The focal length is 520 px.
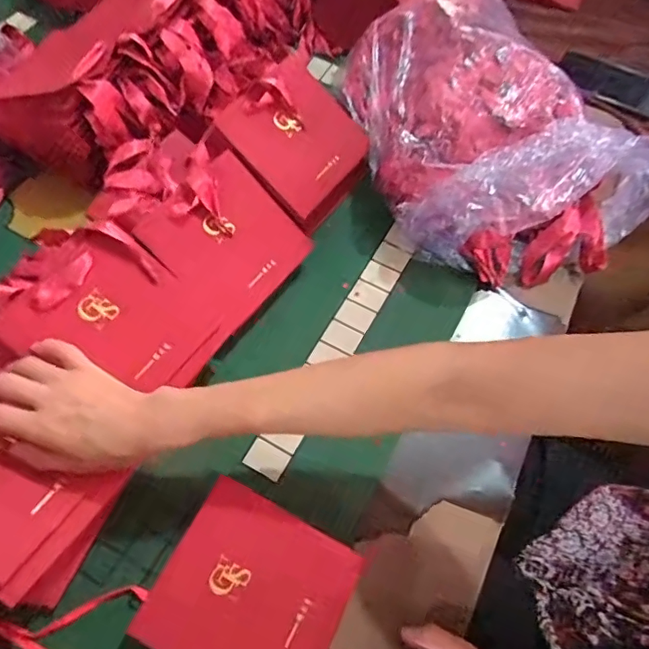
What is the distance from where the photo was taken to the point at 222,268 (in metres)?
0.53

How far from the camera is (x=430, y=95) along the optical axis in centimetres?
55.9

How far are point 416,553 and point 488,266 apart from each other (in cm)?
31.8

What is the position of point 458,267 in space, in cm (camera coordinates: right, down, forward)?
(15.6, -6.5, 60.6)

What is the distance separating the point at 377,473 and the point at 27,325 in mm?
349

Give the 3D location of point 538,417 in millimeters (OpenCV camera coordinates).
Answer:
(145, 63, 350)

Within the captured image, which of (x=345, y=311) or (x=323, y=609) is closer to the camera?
(x=323, y=609)

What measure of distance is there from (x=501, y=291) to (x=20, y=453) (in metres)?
0.51

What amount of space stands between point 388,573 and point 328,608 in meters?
0.06

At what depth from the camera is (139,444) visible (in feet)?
1.31

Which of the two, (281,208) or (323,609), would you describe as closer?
(323,609)

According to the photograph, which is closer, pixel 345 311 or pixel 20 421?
pixel 20 421

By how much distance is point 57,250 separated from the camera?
18.10 inches

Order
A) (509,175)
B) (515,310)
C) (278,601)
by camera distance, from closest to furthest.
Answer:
(278,601)
(509,175)
(515,310)

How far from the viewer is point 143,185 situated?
53.0 centimetres

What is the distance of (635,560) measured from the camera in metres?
0.52

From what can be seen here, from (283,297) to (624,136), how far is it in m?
0.40

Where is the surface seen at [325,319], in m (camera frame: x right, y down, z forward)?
(0.001, -0.005, 0.578)

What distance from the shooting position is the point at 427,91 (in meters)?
0.56

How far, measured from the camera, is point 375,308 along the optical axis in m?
0.58

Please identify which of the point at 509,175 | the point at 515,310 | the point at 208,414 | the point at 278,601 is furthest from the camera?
the point at 515,310

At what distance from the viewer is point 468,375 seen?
0.36 m

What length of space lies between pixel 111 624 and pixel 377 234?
0.48 metres
